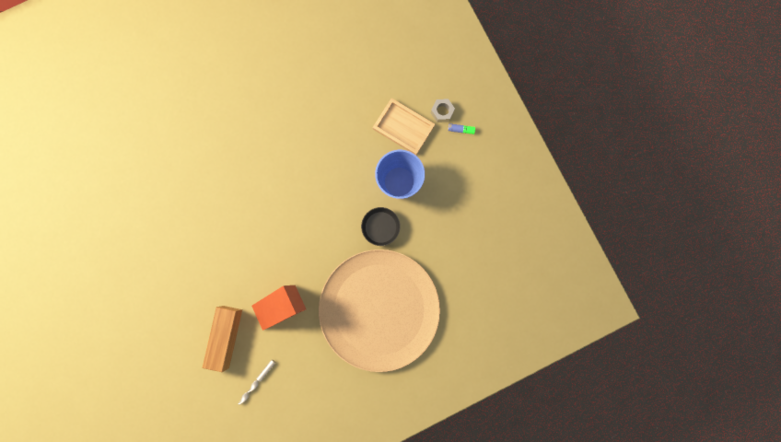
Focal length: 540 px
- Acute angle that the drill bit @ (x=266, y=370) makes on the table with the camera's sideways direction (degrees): 51 degrees
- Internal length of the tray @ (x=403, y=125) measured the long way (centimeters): 8.5 centimetres
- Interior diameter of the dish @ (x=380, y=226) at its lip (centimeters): 7.0 centimetres
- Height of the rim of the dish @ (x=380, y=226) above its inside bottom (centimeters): 1.8 centimetres
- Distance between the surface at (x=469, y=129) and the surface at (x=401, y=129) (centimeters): 12.9 centimetres
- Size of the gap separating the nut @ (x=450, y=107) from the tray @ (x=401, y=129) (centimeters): 0.9 centimetres
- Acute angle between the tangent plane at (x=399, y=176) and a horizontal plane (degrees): 0 degrees
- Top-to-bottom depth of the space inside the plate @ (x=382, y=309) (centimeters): 1.2 centimetres
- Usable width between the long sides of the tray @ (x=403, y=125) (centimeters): 5.5 centimetres
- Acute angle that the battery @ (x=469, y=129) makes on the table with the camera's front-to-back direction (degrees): 82 degrees
